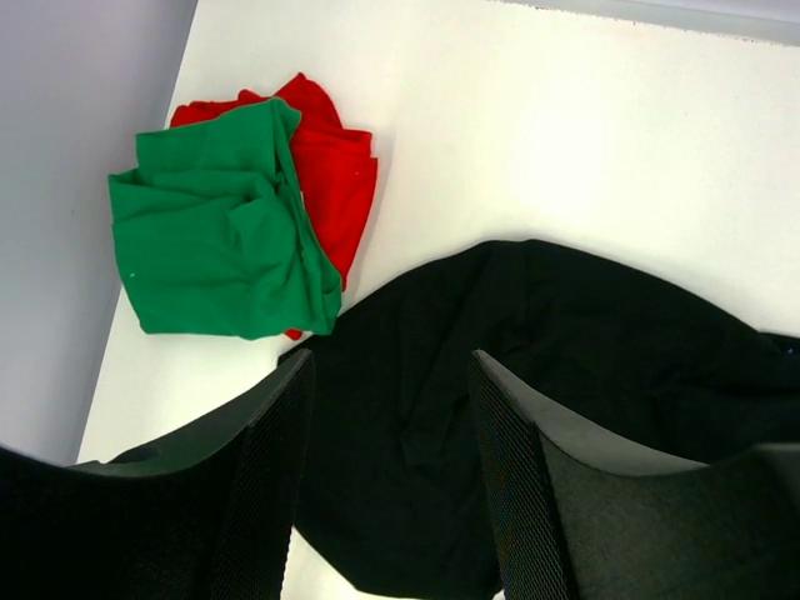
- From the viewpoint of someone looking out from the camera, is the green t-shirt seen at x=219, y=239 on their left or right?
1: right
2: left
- 2: left
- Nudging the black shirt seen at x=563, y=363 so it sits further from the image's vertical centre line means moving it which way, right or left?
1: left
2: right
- 2: right
